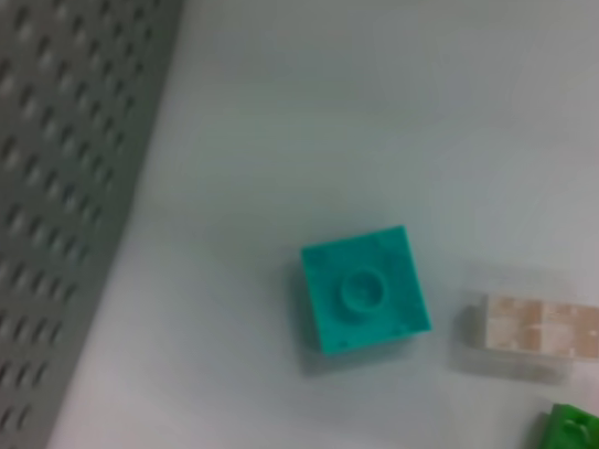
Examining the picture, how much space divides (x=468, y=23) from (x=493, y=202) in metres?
0.059

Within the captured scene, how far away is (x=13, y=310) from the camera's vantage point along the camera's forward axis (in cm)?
13.7

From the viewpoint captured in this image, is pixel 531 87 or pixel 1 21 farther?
pixel 531 87

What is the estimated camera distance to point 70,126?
143mm

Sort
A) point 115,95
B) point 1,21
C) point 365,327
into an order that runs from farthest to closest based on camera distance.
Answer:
point 365,327
point 115,95
point 1,21

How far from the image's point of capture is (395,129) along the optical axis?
0.699ft

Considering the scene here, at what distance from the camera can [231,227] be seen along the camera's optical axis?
207 millimetres

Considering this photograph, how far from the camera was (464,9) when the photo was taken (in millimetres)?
221

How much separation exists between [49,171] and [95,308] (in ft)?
0.215

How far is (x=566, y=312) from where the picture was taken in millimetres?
191

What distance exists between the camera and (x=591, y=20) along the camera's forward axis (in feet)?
0.721

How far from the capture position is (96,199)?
6.57 inches

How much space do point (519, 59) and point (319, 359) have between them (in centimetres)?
11.3

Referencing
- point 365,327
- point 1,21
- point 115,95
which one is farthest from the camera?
point 365,327

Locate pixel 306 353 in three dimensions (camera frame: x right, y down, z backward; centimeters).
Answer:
(0.2, 3.8, -19.9)

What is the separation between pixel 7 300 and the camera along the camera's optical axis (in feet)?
0.437

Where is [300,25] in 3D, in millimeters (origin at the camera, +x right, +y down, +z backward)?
(0, -64, -219)

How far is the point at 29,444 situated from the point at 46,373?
19 millimetres

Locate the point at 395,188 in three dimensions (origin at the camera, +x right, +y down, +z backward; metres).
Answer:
(0.030, -0.011, -0.209)

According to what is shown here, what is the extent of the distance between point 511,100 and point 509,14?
0.029 metres

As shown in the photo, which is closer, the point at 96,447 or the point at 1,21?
the point at 1,21

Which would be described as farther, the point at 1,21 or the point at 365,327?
the point at 365,327

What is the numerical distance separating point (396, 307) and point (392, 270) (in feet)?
0.035
